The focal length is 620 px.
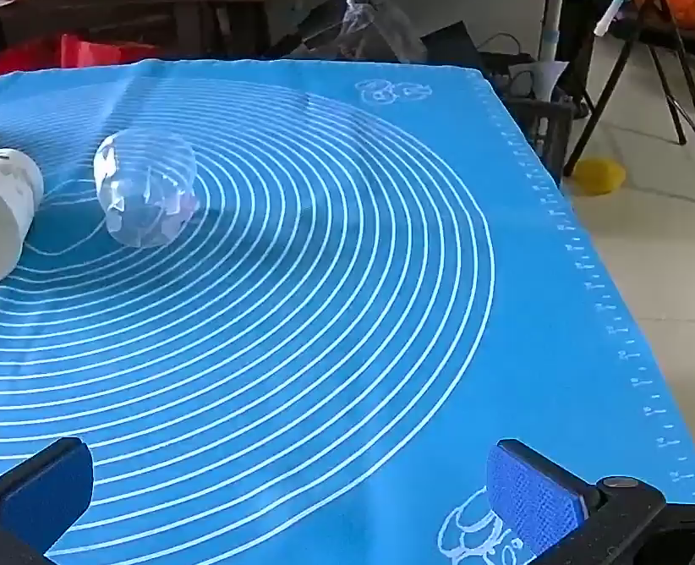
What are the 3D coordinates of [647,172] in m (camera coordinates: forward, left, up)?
(1.560, -0.813, 0.299)

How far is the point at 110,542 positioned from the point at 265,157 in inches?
12.49

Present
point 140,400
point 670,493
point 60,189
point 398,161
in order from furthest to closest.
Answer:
point 398,161, point 60,189, point 140,400, point 670,493

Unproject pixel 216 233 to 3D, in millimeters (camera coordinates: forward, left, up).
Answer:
(370, 78, 29)

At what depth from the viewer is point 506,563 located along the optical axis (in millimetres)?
204

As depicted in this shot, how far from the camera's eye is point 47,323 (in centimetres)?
29.7

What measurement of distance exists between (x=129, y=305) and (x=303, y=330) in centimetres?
9.2

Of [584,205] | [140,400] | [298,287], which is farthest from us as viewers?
[584,205]

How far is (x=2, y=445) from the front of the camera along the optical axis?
0.758 feet

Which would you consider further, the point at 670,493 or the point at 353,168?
the point at 353,168

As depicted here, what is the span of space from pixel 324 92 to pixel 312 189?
0.657 feet

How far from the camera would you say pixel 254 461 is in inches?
9.37

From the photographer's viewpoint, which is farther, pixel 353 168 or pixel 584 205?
pixel 584 205

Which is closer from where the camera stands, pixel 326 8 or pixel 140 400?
pixel 140 400

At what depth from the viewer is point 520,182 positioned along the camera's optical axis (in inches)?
17.51

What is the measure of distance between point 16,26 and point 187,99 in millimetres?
1065

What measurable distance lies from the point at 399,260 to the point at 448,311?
0.051 meters

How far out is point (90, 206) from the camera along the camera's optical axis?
1.293 feet

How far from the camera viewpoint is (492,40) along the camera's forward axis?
4.477ft

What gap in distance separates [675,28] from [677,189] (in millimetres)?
451

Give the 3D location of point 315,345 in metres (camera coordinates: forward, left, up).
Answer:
(0.295, 0.015, -0.029)

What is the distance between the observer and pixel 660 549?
3.21 inches

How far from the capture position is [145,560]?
197 millimetres
